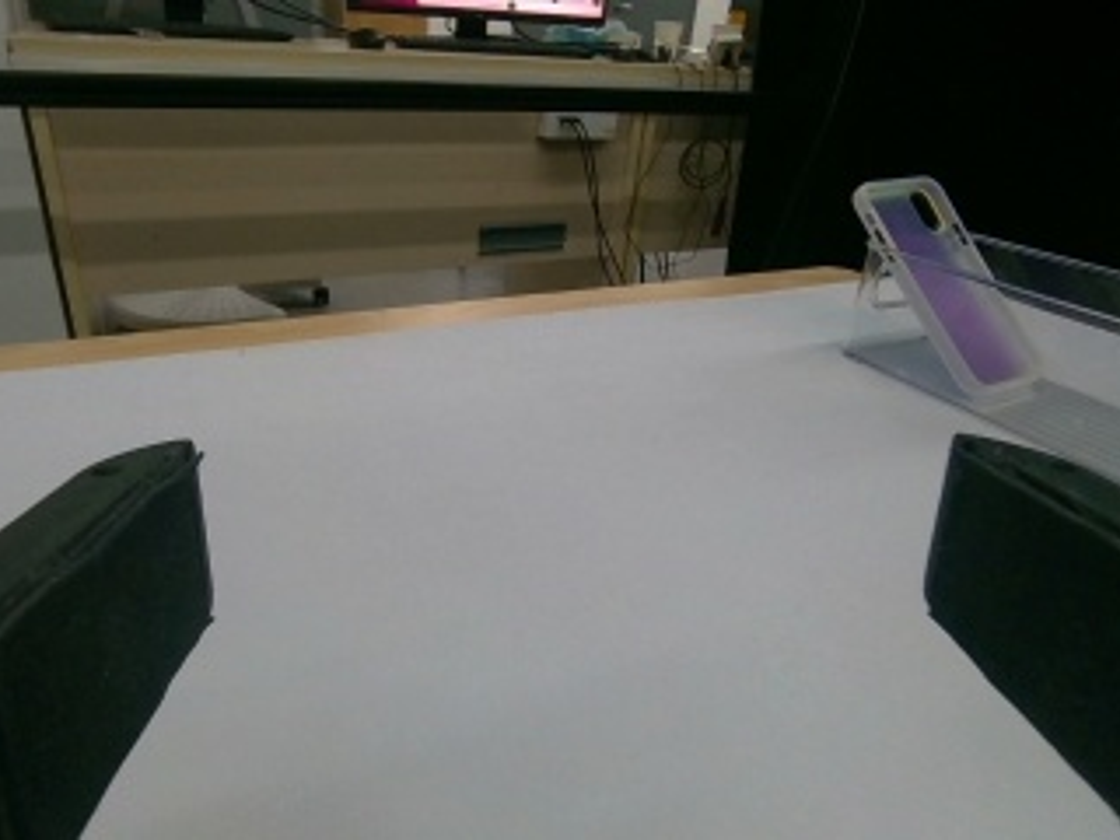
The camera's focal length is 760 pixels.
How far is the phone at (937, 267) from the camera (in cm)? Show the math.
Real size ≈ 15.5 cm
Edge pixels: (886, 179), (1011, 394)
Size in pixels = √((1011 − 886)² + (394 − 179)²) = 249 px
Distance from the camera = focal length × real size ÷ size in pixels = 760 × 15.5 ÷ 249 = 47.3 cm
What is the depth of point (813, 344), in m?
0.501
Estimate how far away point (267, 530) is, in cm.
29.0
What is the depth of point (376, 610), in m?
0.254
